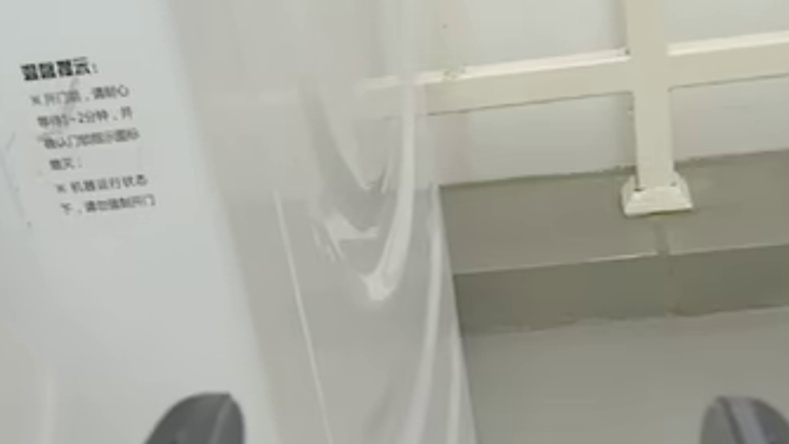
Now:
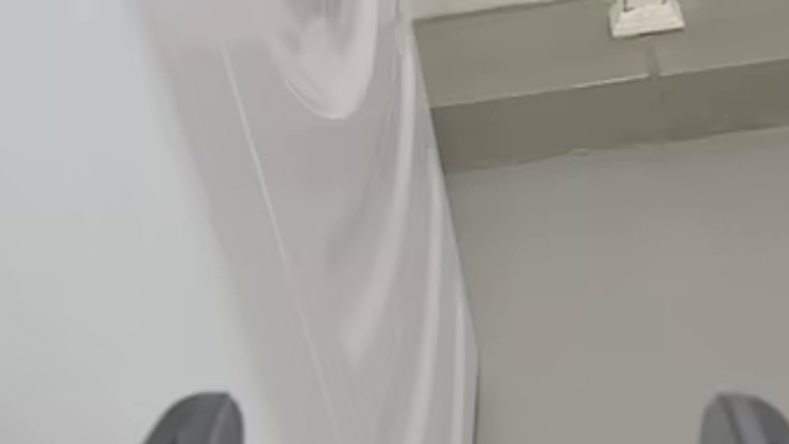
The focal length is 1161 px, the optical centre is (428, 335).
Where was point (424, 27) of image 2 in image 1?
[447, 195]
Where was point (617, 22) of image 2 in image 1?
[629, 201]
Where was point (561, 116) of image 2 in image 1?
[573, 287]
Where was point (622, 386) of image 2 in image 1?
out of view
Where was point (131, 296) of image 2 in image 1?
out of view
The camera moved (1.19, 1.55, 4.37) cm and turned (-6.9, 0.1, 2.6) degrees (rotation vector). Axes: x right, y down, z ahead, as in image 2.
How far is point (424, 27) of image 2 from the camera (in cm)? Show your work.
Same point in image 1: (447, 195)
Lens distortion: small
Without the rotation = (447, 195) rotated by (6.9, -0.1, -2.6) degrees = (436, 50)
Shift in y = 50 − 27 = 23 px
Pixels from centre = 50 − 335 = -285 px
Depth = (focal length × move down − pixels from centre × move ahead) ÷ shift = (1161 × 1.55 − (-285) × 4.37) ÷ 23 = (1799.55 − (-1245.45)) ÷ 23 = 3045 ÷ 23 = 132.4 cm
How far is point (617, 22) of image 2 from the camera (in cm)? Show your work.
Same point in image 1: (629, 201)
Lens distortion: small
Without the rotation = (629, 201) rotated by (6.9, -0.1, -2.6) degrees = (622, 47)
Shift in y = 47 − 22 = 25 px
Pixels from centre = 47 − 335 = -288 px
Depth = (focal length × move down − pixels from centre × move ahead) ÷ shift = (1161 × 1.55 − (-288) × 4.37) ÷ 25 = (1799.55 − (-1258.56)) ÷ 25 = 3058.11 ÷ 25 = 122.3 cm
